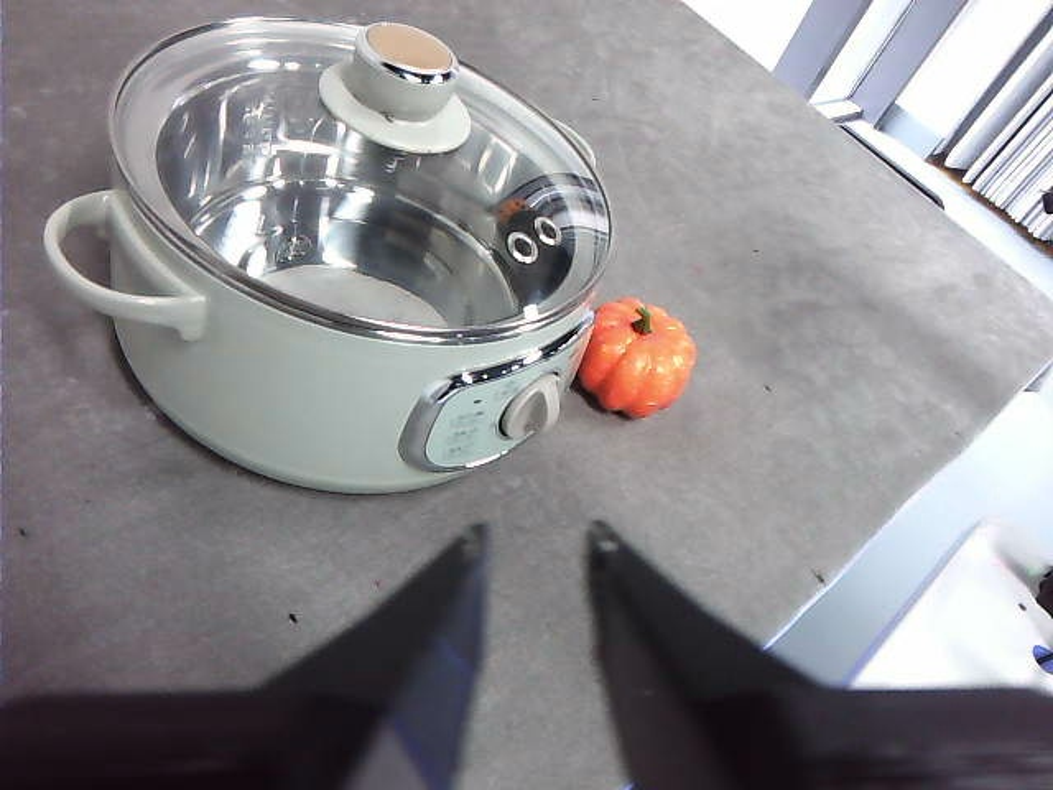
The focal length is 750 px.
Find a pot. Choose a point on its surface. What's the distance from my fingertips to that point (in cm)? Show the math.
Where the fingertips would meet: at (538, 546), depth: about 13.3 cm
Pot: at (298, 379), depth: about 31.7 cm
Ahead = object depth - fingertip depth = 31.7 - 13.3 = 18.4 cm
Right of the fingertips: about -10.2 cm
Down from the fingertips: about -3.4 cm
Distance = sqrt(ahead^2 + right^2 + down^2) = sqrt(18.4^2 + (-10.2)^2 + (-3.4)^2) = 21.3 cm
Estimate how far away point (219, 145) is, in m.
0.402
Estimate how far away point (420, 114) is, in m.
0.338
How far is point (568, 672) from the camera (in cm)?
38.0
